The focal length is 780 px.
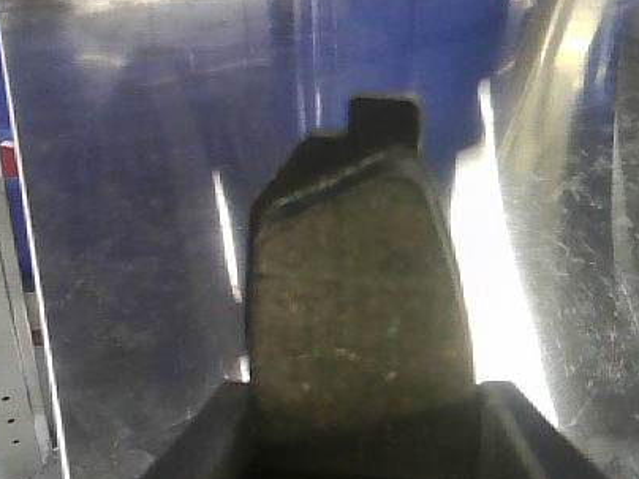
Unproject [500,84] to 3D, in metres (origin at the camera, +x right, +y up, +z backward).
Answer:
(0.130, 0.112, -0.555)

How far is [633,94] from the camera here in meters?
0.57

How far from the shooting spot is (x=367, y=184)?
0.341 ft

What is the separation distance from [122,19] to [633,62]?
0.39m

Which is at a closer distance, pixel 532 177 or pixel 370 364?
pixel 370 364

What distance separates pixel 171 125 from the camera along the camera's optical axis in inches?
18.21

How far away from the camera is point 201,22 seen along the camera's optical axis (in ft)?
1.80

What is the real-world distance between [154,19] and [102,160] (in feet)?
0.49

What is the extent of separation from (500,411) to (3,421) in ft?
3.12

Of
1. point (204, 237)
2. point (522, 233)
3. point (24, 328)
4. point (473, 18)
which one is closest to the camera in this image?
point (204, 237)

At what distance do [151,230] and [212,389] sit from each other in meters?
0.10

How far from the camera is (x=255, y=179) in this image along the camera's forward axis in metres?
0.44

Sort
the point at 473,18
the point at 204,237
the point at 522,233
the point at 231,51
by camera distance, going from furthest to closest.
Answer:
the point at 473,18
the point at 231,51
the point at 522,233
the point at 204,237

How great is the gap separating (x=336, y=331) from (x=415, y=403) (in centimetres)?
1.6

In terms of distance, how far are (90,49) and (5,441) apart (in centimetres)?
64.4

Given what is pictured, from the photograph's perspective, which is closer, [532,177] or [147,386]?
[147,386]

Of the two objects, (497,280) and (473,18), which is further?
(473,18)

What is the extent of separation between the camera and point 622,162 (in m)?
0.51

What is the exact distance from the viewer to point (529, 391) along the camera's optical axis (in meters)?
0.36

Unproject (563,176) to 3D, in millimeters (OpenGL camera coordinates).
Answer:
(155, 40, -487)

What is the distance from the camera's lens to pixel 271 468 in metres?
0.11

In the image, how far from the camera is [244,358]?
34.8cm

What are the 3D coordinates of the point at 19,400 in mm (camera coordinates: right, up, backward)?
(-346, -187, -934)
